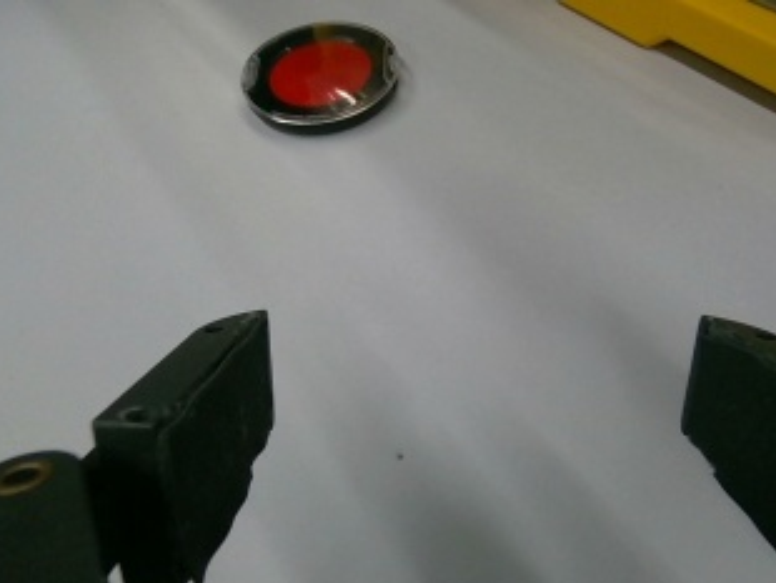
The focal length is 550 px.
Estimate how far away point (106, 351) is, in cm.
16.1
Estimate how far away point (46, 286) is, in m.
0.176
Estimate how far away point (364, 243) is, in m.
0.175
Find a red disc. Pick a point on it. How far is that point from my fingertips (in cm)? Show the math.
Where the fingertips would meet: pixel (467, 342), depth ≈ 11.2 cm
Red disc: pixel (321, 73), depth ≈ 21.2 cm
Ahead = object depth − fingertip depth = 21.2 − 11.2 = 10.0 cm
Right of the fingertips ≈ -4.9 cm
Down from the fingertips ≈ -9.8 cm
Distance = √(ahead² + right² + down²) = √(10.0² + (-4.9)² + (-9.8)²) = 14.8 cm
